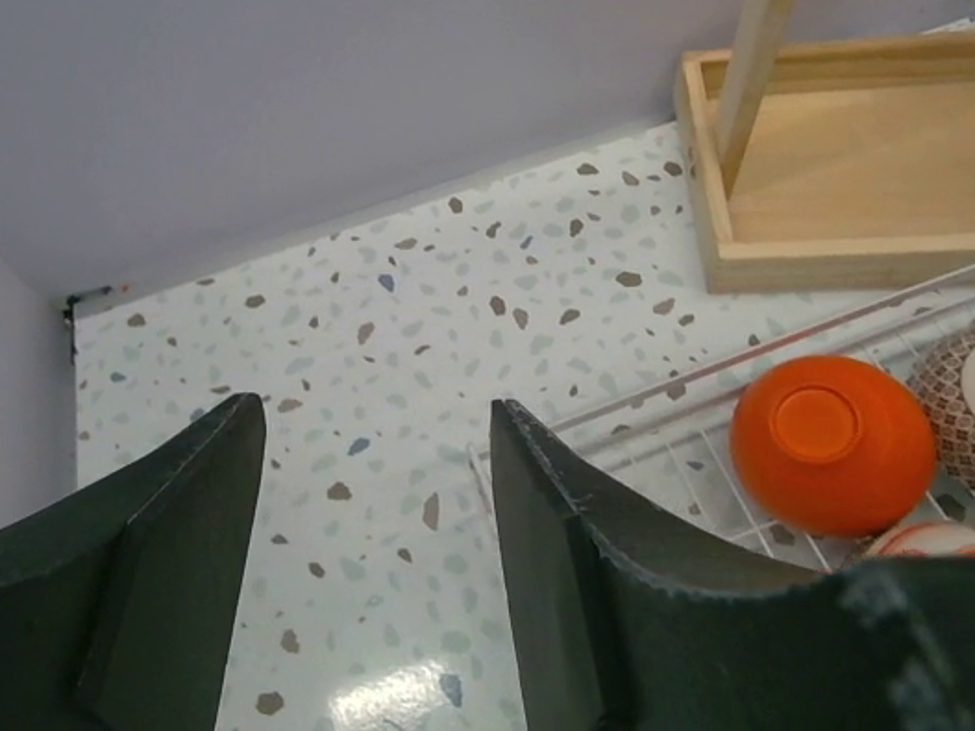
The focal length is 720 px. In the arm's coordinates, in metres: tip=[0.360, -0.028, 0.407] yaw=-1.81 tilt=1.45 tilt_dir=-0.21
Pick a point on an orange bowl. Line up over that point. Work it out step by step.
Orange bowl: at (833, 439)
Where the gripper would land: (513, 666)
Gap right in the image ≈ 0.195 m
Gap up in the image ≈ 0.095 m
Image right, in the arm's axes = (cos(yaw), sin(yaw)) = (cos(-1.81), sin(-1.81)) = (-0.237, -0.972)
Image up, in the arm's axes = (-sin(yaw), cos(yaw)) = (0.972, -0.237)
Move = gap right × image right + gap up × image up = 0.195 × (-0.237, -0.972) + 0.095 × (0.972, -0.237) = (0.046, -0.212) m
New position = tip + move = (0.360, -0.028) + (0.046, -0.212) = (0.406, -0.240) m
Distance to move = √(0.046² + (-0.212)²) = 0.217 m
Lined up before the move (within 0.02 m)? 0.217 ≥ 0.02, so no
